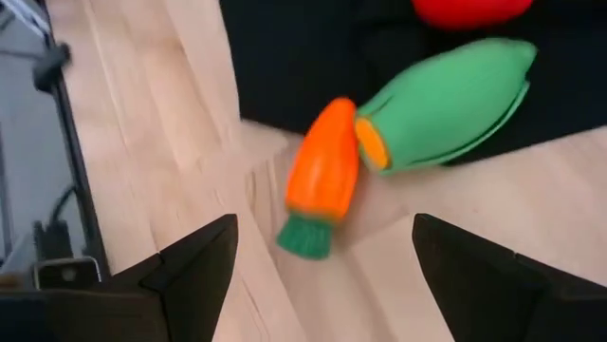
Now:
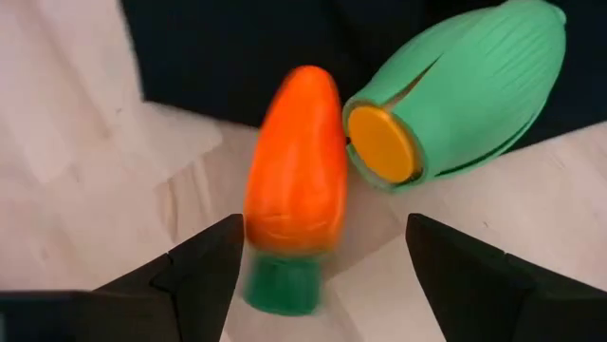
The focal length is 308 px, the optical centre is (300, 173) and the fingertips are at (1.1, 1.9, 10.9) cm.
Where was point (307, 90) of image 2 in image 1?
[336, 114]
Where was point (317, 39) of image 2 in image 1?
[351, 75]
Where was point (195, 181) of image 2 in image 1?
[268, 173]
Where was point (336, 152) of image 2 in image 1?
[351, 151]
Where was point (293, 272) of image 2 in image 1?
[313, 229]
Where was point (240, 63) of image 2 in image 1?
[300, 93]
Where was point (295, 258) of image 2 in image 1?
[315, 221]
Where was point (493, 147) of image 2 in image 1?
[455, 146]
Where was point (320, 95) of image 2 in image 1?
[343, 117]
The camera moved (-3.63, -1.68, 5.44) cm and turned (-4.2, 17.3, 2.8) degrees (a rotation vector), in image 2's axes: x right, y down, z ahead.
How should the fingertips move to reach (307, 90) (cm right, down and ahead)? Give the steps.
Same point in image 1: (336, 114)
Lens distortion: small
With the camera's turn undone = (336, 114) rotated by (4.2, -17.3, -2.8) degrees = (238, 90)
Disparity in x = 238 - 307 = -69 px
Pixels from centre = 238 - 300 = -62 px
Depth = (focal length × move right - pixels from centre × move ahead) / disparity = (308 × (-3.63) - (-62) × 5.44) / (-69) = (-1118.04 - (-337.28)) / (-69) = -780.76 / (-69) = 11.3 cm
Right of the camera = (x - centre x) × depth / focal length = (307 - 300) × 11.3 / 308 = 0.3 cm
Down from the camera = (y - centre y) × depth / focal length = (90 - 173) × 11.3 / 308 = -3.0 cm
From the fingertips = (right, down, depth) - fingertips = (0.3, -3.0, 11.3) - (1.1, 1.9, 10.9) = (-0.8, -4.9, 0.4) cm
Between the fingers? no
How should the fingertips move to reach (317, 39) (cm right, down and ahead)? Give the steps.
Same point in image 1: (351, 75)
Lens distortion: small
With the camera's turn undone = (351, 75) rotated by (4.2, -17.3, -2.8) degrees = (252, 49)
Disparity in x = 252 - 317 = -65 px
Pixels from centre = 252 - 300 = -48 px
Depth = (focal length × move right - pixels from centre × move ahead) / disparity = (308 × (-3.63) - (-48) × 5.44) / (-65) = (-1118.04 - (-261.12)) / (-65) = -856.92 / (-65) = 13.2 cm
Right of the camera = (x - centre x) × depth / focal length = (317 - 300) × 13.2 / 308 = 0.7 cm
Down from the camera = (y - centre y) × depth / focal length = (39 - 173) × 13.2 / 308 = -5.7 cm
From the fingertips = (right, down, depth) - fingertips = (0.7, -5.7, 13.2) - (1.1, 1.9, 10.9) = (-0.4, -7.6, 2.3) cm
Between the fingers? no
